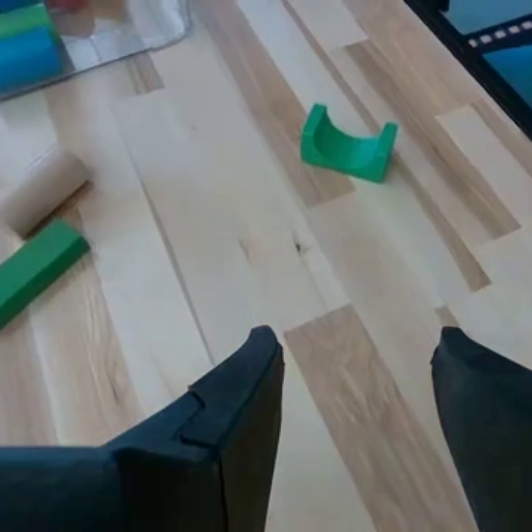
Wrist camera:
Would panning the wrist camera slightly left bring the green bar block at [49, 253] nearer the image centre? Yes.
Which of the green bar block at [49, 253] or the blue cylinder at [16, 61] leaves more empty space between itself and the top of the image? The green bar block.
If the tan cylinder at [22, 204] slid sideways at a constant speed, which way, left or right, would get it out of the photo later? Right.
